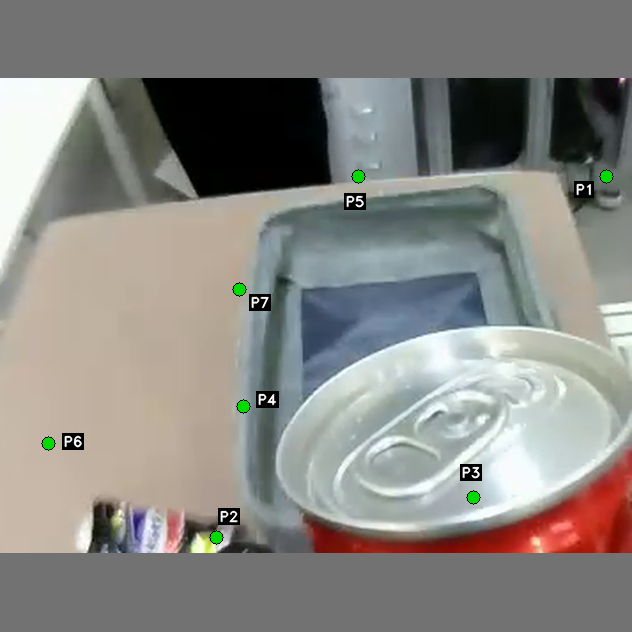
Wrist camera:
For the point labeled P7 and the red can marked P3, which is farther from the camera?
point labeled P7
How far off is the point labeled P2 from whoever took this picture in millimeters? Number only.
408
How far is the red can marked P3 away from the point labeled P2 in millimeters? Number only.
358
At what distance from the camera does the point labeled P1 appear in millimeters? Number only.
1689
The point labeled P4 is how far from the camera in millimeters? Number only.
430
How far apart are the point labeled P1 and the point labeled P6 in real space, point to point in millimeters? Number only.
1658
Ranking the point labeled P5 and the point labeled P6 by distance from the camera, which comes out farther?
point labeled P5
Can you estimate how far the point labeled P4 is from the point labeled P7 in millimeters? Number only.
203
